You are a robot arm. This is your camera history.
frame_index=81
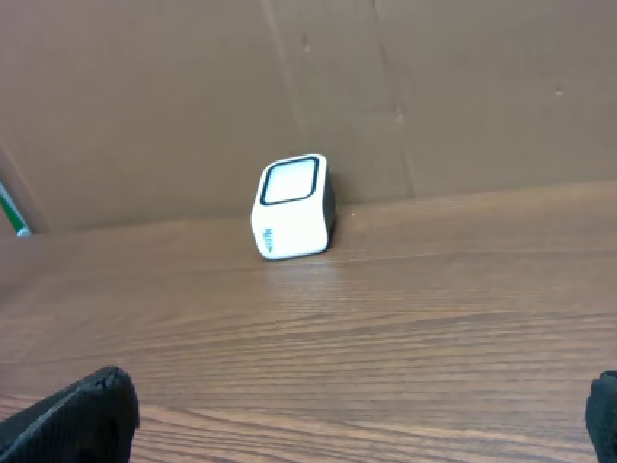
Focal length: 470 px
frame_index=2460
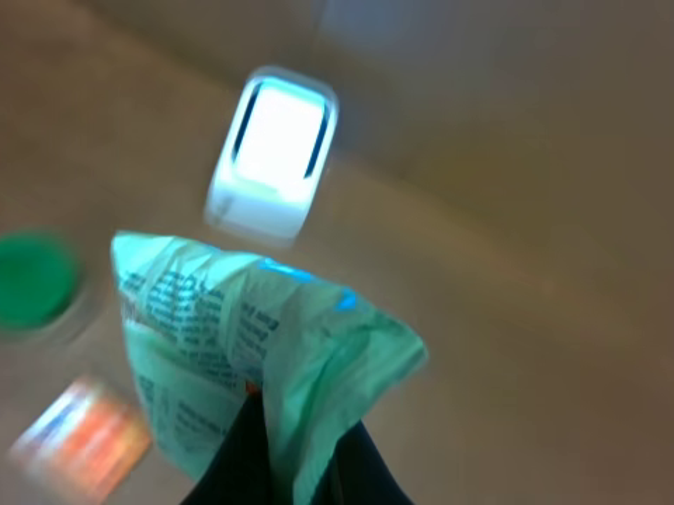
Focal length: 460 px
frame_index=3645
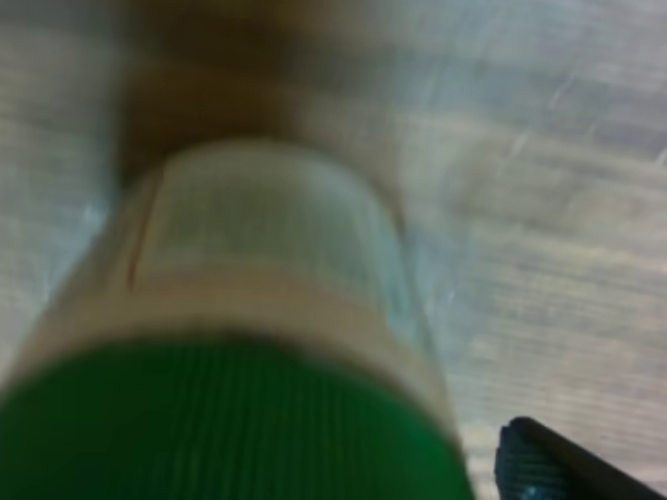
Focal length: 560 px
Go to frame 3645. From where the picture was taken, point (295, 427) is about 0.061 metres away.
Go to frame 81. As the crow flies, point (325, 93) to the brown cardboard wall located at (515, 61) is 0.241 metres.
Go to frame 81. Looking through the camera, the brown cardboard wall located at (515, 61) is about 0.507 metres away.
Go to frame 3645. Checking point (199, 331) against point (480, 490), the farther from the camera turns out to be point (480, 490).
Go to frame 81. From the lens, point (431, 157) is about 0.603 metres away.
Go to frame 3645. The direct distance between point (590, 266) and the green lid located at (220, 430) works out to 0.100 metres.
